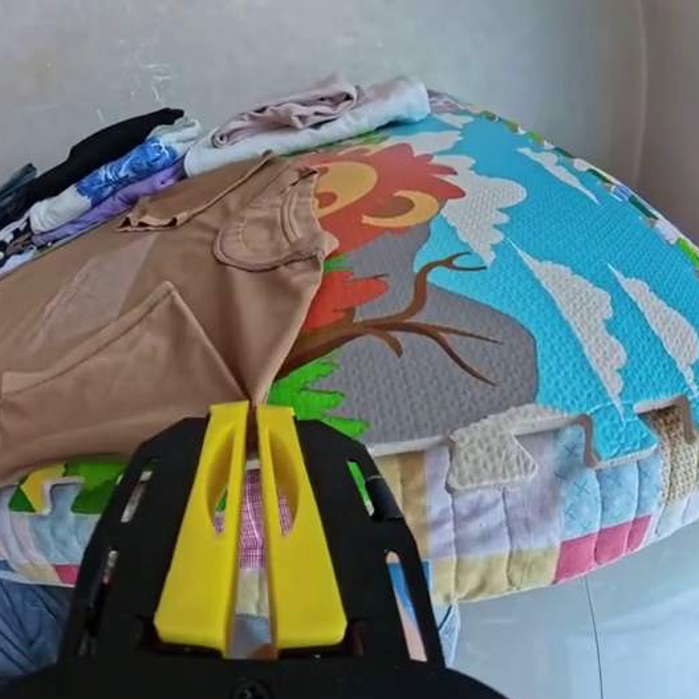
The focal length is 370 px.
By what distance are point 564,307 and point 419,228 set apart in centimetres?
16.3

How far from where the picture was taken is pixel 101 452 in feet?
0.759

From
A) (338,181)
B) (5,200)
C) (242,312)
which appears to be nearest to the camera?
(242,312)

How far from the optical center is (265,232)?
0.427 meters

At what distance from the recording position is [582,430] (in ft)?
0.755

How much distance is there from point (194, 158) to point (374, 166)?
414mm

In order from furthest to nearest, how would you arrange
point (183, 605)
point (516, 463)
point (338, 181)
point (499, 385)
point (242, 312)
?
point (338, 181)
point (242, 312)
point (499, 385)
point (516, 463)
point (183, 605)

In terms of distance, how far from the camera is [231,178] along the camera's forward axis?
64.0 centimetres

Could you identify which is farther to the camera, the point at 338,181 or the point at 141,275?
the point at 338,181

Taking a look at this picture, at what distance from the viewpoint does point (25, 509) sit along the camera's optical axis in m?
0.208

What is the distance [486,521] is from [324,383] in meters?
0.141

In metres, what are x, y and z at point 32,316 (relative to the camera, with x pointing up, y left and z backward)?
(0.072, 0.480, -0.442)

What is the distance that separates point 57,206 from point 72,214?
0.043 meters

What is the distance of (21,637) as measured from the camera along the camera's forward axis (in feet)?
1.174

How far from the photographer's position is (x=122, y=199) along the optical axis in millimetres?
696

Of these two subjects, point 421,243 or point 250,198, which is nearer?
point 421,243

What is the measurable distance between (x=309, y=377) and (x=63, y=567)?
29.6 centimetres

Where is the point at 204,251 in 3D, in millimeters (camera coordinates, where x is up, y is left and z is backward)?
(126, 172, -435)

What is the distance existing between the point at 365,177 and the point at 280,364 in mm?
359

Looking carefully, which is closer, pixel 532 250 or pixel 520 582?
pixel 520 582

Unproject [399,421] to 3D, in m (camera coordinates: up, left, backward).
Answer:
(-0.042, -0.031, -0.226)

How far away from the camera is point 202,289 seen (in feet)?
1.205

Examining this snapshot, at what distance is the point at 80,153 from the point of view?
71.2cm
